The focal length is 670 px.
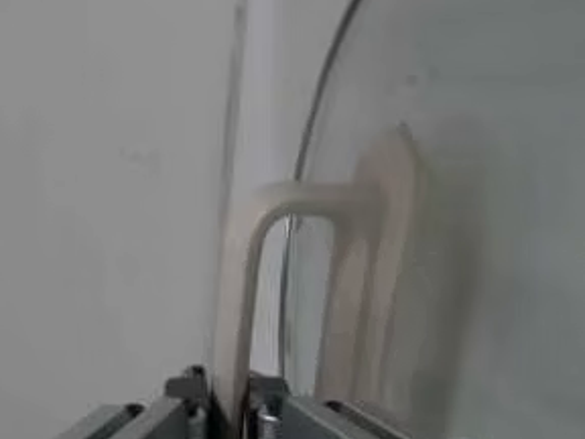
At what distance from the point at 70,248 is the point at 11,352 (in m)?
0.09

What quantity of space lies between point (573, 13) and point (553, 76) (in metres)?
0.01

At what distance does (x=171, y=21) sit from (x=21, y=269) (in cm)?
20.8

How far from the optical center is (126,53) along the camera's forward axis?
1.505 ft

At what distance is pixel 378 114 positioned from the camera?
0.24 metres

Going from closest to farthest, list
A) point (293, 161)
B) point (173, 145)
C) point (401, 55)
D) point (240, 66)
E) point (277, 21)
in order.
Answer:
point (401, 55), point (293, 161), point (277, 21), point (240, 66), point (173, 145)

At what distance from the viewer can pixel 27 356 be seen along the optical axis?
47.6 centimetres

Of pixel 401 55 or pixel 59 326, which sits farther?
pixel 59 326

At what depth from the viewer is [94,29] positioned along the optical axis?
45.0 cm

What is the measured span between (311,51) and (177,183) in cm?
20.0

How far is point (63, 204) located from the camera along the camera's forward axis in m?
0.46

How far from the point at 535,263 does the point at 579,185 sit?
2.1 centimetres

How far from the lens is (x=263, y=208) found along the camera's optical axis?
8.35 inches

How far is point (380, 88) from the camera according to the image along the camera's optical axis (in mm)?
240

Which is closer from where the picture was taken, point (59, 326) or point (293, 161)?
point (293, 161)

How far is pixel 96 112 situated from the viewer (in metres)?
0.46

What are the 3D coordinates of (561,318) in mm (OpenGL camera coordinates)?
(58, -22, -156)

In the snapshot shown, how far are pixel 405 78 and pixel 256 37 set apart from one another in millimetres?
205

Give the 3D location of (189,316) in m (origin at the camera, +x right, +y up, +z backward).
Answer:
(-0.079, -0.074, -0.506)

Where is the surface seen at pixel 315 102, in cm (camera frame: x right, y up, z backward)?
(0.9, 5.3, -30.9)

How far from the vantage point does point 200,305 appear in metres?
0.51

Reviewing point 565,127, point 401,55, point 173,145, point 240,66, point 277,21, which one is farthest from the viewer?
point 173,145
